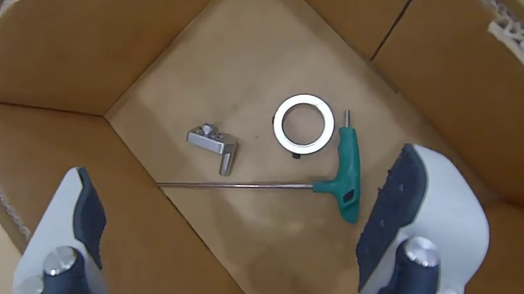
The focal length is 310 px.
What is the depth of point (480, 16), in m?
0.113
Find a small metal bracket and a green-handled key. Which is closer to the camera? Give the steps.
Small metal bracket: pixel (205, 135), depth ≈ 27.7 cm
Green-handled key: pixel (343, 185), depth ≈ 25.0 cm
Depths: 25.0 < 27.7
Closer to the camera: green-handled key
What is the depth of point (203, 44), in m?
0.293
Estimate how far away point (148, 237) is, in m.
0.240
